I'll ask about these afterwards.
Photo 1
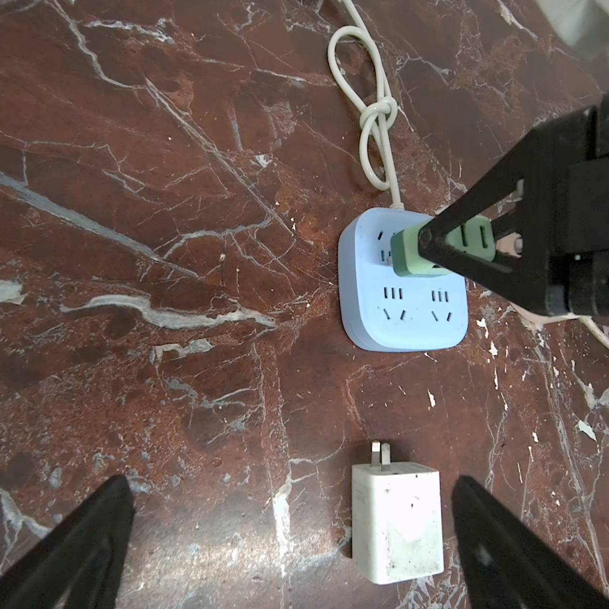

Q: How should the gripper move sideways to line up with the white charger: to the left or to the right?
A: right
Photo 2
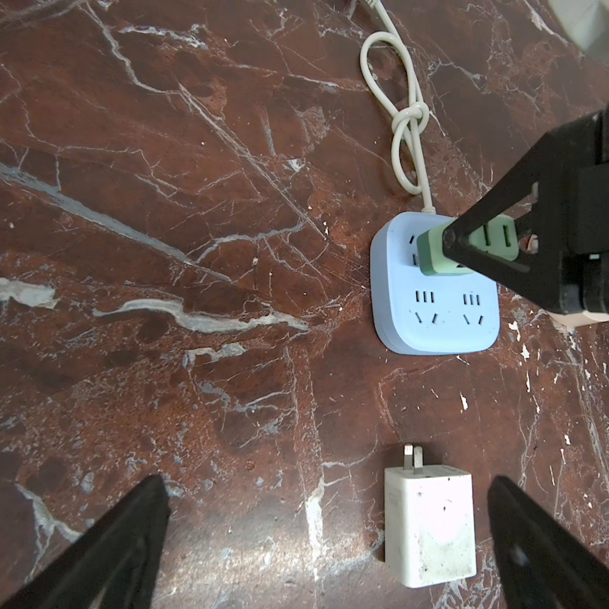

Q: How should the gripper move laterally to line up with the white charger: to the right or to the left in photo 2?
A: right
